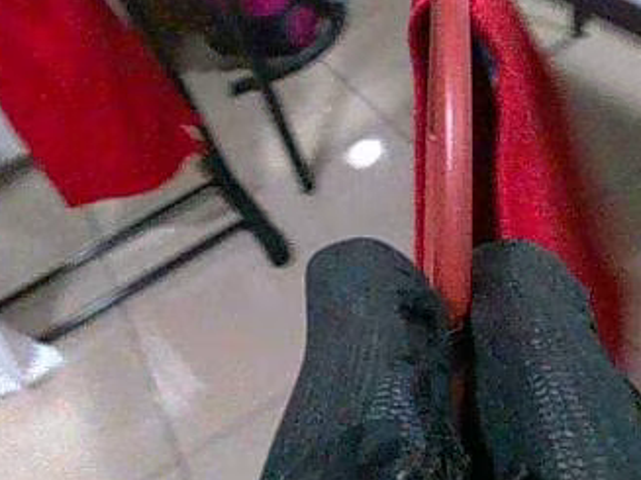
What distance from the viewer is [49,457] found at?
1075 mm

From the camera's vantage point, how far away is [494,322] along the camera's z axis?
0.250 ft

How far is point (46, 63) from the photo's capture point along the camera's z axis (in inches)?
39.56

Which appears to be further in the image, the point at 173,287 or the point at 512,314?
the point at 173,287

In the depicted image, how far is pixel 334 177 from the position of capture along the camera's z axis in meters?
1.280

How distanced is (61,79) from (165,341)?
38.9cm

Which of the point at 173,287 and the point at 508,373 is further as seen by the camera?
the point at 173,287

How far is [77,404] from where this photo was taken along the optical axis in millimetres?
1124

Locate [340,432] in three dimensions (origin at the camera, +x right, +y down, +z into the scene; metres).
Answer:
(0.002, 0.015, 0.063)

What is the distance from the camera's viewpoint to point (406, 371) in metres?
0.066

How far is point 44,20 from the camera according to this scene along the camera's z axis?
3.161ft

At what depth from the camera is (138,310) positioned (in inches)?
47.78

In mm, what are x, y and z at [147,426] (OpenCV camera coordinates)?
(-223, 239, 1054)

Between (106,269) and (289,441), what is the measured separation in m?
1.288

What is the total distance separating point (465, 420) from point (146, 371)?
109.2 cm

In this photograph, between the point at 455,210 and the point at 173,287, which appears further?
the point at 173,287

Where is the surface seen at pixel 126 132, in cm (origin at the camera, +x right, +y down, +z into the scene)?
(-26.4, -14.9, 108.5)

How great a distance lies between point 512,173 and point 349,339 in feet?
0.168

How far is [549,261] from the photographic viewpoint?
8.5 centimetres

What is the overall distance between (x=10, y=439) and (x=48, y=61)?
0.517 meters
